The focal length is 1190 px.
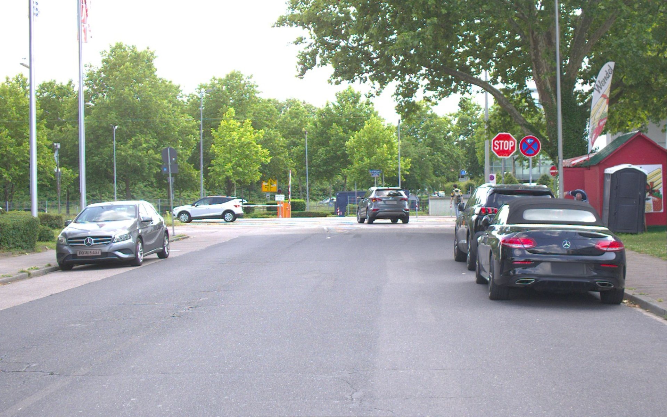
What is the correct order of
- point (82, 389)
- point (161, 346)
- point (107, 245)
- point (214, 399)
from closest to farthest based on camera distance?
1. point (214, 399)
2. point (82, 389)
3. point (161, 346)
4. point (107, 245)

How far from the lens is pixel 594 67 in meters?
52.4

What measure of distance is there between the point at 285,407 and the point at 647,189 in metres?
30.1

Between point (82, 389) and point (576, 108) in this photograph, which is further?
point (576, 108)

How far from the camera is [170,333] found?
12.9 metres

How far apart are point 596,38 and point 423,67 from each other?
6730mm

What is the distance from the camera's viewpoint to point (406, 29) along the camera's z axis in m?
45.1

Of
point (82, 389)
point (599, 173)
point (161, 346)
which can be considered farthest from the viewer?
point (599, 173)

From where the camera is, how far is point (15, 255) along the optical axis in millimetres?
28819

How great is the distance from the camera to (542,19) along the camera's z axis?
40.4 metres

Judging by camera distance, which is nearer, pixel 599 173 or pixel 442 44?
pixel 599 173

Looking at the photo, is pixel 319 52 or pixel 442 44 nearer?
pixel 442 44

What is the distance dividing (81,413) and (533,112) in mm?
38860

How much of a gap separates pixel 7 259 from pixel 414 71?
23.9 metres

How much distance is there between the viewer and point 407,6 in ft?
138

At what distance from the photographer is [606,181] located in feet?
126

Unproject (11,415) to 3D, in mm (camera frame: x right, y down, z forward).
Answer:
(-2219, 1453, 8253)

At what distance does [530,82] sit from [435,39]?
33.8 feet

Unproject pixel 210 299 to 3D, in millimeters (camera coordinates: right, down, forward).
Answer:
(-1690, 1321, 16620)

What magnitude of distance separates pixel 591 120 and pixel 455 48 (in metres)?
5.76

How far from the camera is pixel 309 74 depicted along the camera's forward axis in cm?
4811

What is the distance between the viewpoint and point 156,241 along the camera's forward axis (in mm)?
25902

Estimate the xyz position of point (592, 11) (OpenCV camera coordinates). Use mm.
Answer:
(10446, -7629, 47558)
